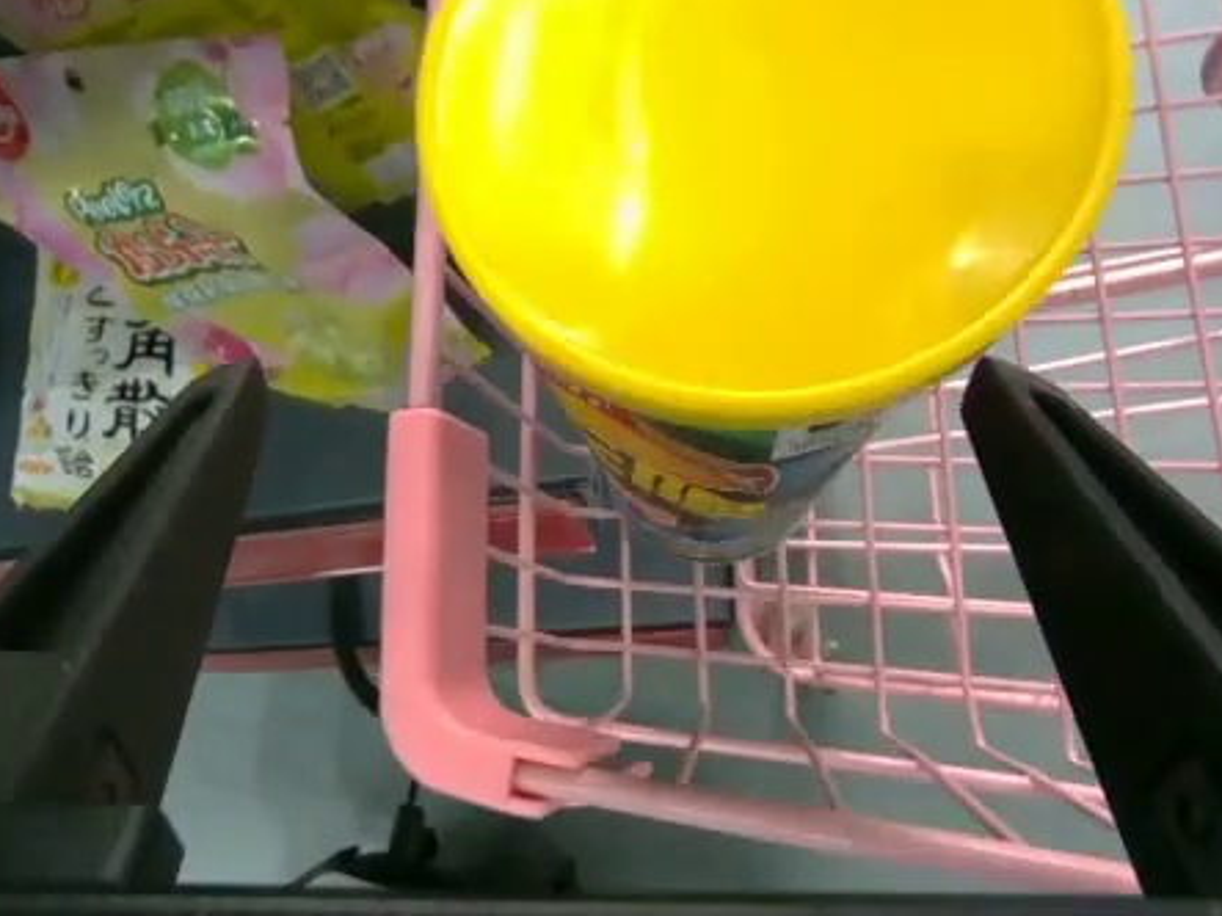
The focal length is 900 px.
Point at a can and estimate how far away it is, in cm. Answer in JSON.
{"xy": [768, 172], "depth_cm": 8.4}
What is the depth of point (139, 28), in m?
0.356
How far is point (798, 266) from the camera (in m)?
0.083
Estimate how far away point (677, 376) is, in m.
0.085
